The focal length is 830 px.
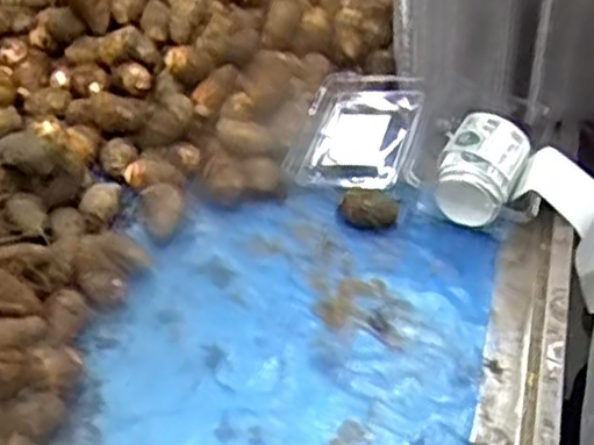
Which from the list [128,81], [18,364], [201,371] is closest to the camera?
[18,364]

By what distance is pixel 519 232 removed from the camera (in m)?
0.804

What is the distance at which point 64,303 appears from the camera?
2.290 ft

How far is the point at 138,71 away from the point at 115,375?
1.160 feet

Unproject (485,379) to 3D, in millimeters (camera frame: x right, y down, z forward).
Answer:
(159, 132, 690)

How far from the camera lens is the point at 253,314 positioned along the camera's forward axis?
741 millimetres

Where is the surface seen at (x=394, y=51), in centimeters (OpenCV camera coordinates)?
(11.5, -20.0, 97.6)

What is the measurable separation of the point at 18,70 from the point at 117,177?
197 millimetres

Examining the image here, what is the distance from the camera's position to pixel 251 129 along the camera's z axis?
0.855 metres

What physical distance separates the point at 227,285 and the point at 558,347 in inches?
11.75

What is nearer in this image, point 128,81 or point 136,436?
point 136,436

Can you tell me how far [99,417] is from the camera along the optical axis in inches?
26.06

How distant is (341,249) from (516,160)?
0.618 feet

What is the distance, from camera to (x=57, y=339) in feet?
2.182

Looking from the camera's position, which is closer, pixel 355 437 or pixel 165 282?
pixel 355 437

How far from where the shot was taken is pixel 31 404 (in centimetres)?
62.2

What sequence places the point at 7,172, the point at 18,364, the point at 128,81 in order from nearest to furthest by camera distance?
the point at 18,364
the point at 7,172
the point at 128,81

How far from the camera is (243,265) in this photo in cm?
78.2

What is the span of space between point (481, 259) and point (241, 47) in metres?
0.362

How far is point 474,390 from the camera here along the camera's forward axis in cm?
68.3

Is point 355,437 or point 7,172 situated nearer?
point 355,437

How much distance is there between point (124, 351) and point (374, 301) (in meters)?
0.225

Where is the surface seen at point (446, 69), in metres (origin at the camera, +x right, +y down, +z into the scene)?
(0.158, -0.162, 0.875)
